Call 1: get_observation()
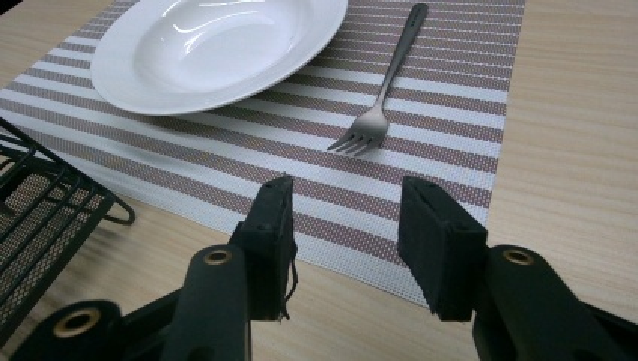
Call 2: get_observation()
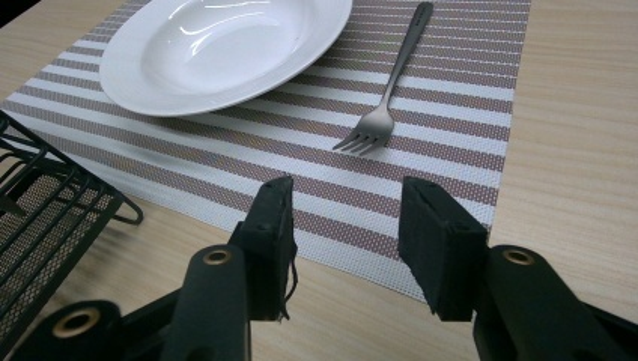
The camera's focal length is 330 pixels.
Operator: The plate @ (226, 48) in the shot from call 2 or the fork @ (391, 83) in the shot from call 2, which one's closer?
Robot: The fork, I think.
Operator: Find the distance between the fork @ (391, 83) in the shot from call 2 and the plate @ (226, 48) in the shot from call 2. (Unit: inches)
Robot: Looks like 6.2 inches.
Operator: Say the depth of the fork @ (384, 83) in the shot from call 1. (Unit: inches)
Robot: Depth: 9.0 inches.
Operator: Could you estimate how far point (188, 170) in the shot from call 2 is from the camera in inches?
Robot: Estimated at 8.9 inches.
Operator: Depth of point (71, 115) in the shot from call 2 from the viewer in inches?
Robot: It's 11.6 inches away.
